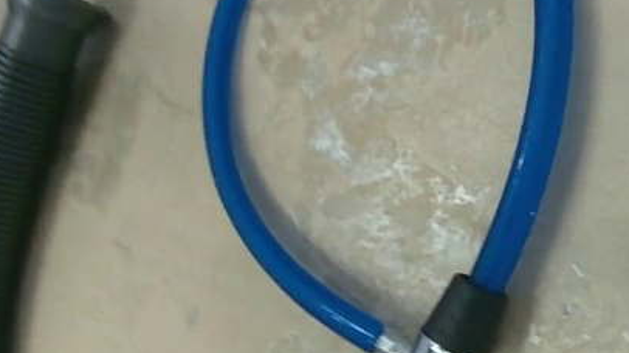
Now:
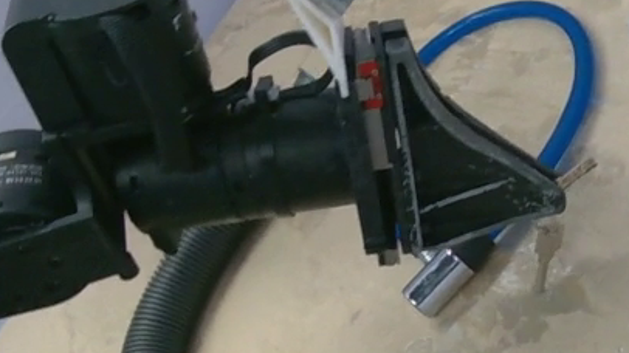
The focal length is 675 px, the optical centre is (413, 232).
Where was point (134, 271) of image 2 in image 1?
moved
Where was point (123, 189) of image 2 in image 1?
moved
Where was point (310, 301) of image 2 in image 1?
[132, 305]
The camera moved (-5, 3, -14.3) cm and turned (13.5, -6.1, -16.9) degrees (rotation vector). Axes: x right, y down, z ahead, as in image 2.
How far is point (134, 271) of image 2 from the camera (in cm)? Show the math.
Same point in image 1: it moved, so can't triangulate
Estimated depth ~ 30.3 cm
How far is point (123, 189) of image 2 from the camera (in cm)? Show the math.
Same point in image 1: it moved, so can't triangulate
Estimated depth ~ 29.0 cm
